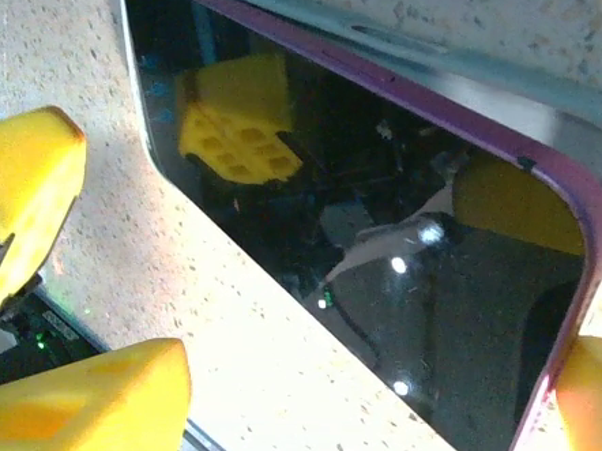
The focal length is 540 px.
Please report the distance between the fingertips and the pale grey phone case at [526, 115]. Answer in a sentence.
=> The Euclidean distance from the gripper fingertips to the pale grey phone case at [526, 115] is 5.1 centimetres.
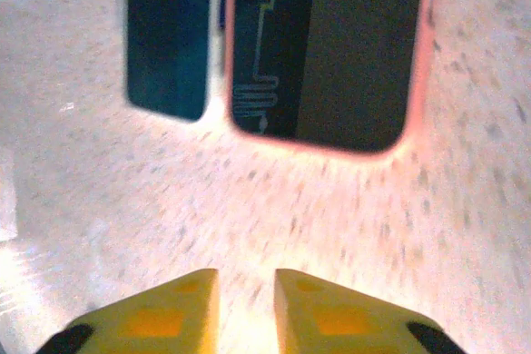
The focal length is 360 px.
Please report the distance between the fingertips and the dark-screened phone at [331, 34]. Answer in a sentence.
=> The Euclidean distance from the gripper fingertips to the dark-screened phone at [331, 34] is 8.1 centimetres.
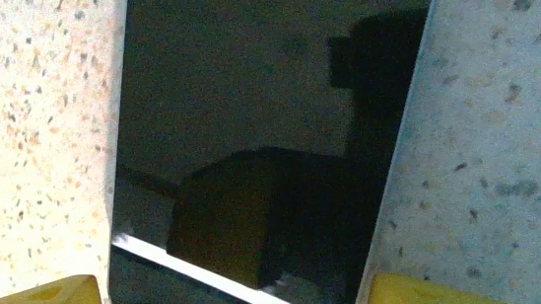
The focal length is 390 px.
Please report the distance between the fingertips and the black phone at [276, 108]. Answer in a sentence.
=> The Euclidean distance from the gripper fingertips to the black phone at [276, 108] is 4.6 centimetres.
